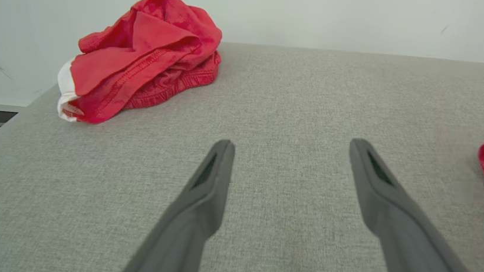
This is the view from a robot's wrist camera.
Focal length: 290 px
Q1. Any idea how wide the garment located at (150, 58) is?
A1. ~6.3 inches

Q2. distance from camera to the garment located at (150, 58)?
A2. ~10.7 inches

